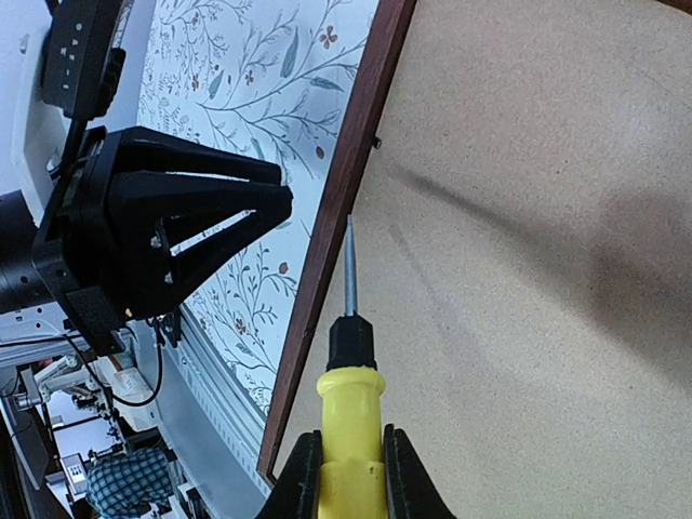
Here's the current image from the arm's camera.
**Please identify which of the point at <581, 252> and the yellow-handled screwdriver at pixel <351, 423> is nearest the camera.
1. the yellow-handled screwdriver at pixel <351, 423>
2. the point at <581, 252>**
1

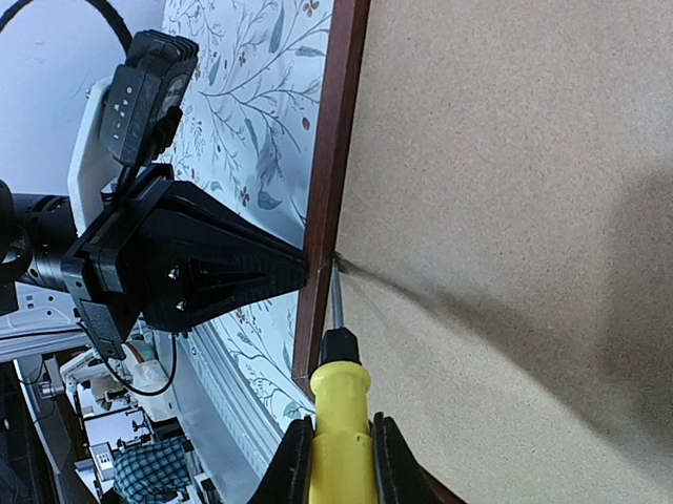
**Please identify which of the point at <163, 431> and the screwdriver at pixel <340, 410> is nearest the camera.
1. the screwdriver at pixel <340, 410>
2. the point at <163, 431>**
1

